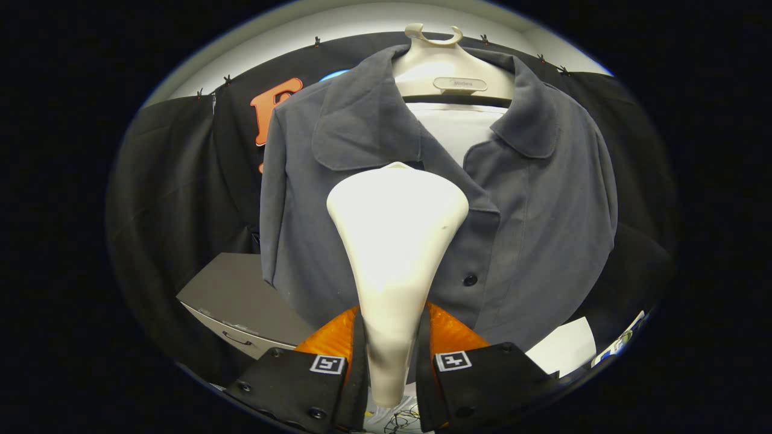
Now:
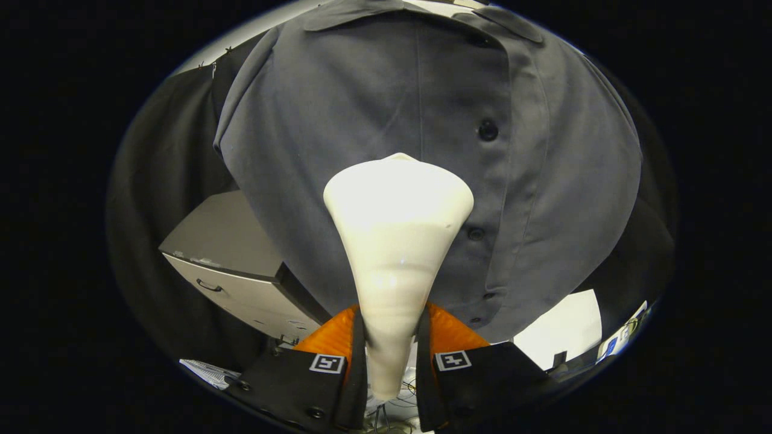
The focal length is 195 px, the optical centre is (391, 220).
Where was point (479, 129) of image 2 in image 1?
[467, 282]
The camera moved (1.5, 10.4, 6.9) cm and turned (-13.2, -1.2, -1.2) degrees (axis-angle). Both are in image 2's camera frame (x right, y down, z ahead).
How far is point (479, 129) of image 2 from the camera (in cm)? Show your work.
In image 1: (467, 282)
Lens distortion: too large to triangulate
Depth: about 11.2 cm
